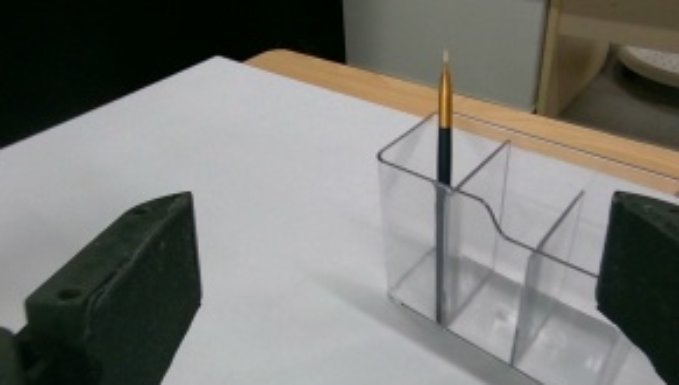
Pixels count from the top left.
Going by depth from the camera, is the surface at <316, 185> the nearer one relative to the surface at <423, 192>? No.
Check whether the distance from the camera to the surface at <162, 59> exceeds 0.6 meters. Yes.
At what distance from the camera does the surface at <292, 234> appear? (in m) 0.361 meters.
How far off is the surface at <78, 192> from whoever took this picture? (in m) 0.433 meters.
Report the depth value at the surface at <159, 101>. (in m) 0.566 meters.
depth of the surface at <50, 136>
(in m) 0.524 meters.
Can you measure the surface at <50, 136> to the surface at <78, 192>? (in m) 0.131 meters.
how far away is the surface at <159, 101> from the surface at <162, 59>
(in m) 0.909 meters.
